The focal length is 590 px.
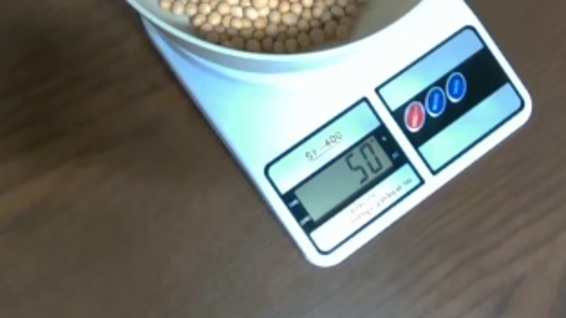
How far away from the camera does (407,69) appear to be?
316mm

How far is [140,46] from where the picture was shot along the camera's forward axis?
1.073 ft

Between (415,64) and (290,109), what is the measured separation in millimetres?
73

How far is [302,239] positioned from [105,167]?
112mm

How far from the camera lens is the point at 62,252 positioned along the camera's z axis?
301mm

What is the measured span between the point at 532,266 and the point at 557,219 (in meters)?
0.031

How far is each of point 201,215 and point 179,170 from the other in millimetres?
27

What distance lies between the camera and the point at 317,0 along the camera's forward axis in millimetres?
294

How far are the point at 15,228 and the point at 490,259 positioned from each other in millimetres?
253

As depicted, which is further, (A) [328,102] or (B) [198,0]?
(A) [328,102]

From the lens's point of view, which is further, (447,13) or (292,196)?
(447,13)

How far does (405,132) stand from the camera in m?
0.312

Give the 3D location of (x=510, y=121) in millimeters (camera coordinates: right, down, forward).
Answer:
(124, -20, 324)

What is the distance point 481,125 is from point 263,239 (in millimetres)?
133

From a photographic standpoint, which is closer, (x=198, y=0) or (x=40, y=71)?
(x=198, y=0)

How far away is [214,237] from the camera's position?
0.309 m

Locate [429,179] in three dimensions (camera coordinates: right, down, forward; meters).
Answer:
(0.077, 0.011, 0.312)

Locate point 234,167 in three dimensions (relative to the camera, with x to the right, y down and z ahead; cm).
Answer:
(-2.7, 0.4, 31.8)

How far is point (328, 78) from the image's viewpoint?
309mm

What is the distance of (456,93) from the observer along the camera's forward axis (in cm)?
32.0

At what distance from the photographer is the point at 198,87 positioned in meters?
0.303
